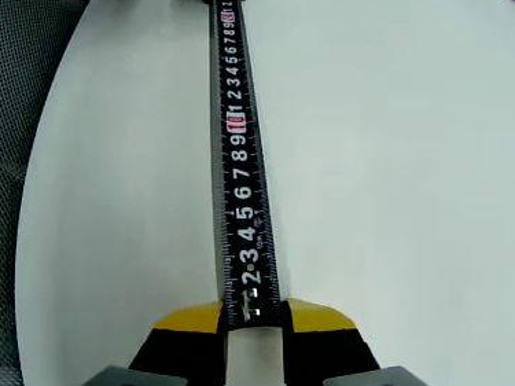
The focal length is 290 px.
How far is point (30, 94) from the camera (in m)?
0.198
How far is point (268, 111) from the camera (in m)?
0.170
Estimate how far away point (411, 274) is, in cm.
12.6
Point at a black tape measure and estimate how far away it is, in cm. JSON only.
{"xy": [252, 289], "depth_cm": 11.6}
